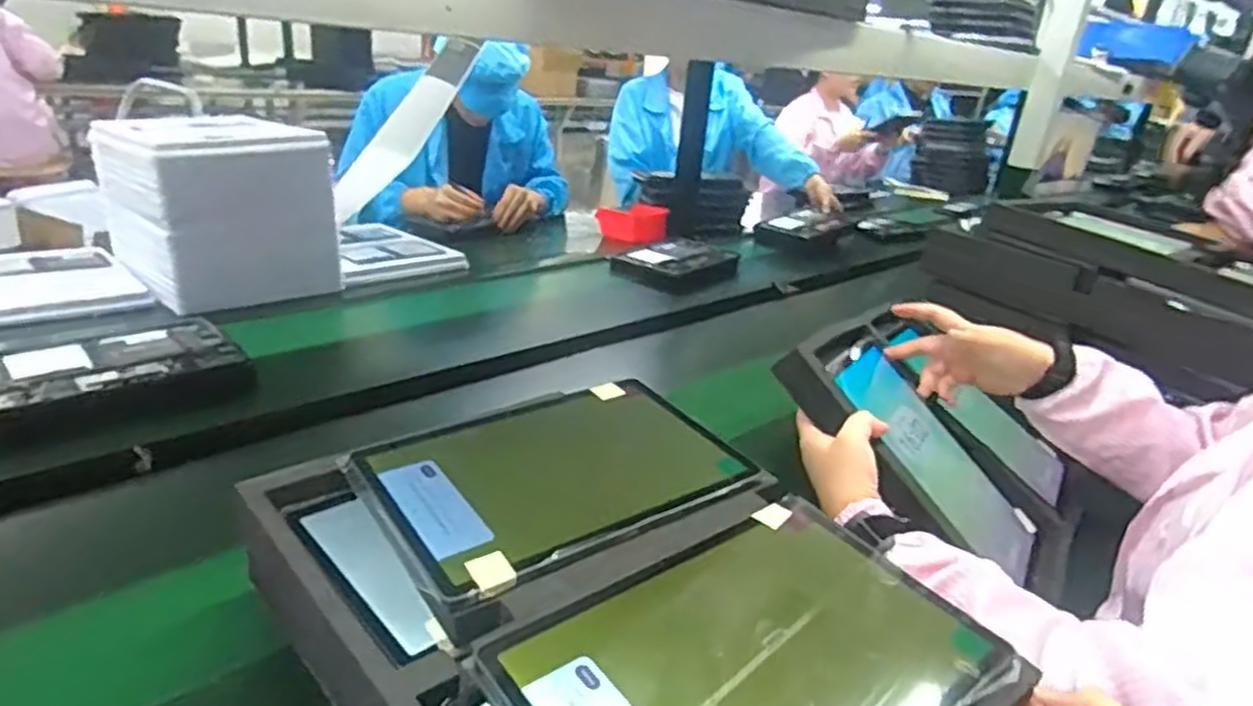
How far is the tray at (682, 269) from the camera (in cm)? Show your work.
Endpoints: (616, 272), (738, 254)
Real size ≈ 24.7 cm
Size in the image = sqrt((738 - 616)^2 + (272 - 254)^2) = 123 px
Focal length ≈ 750 px
Distance = focal length * real size / size in the image = 750 * 24.7 / 123 = 150.6 cm
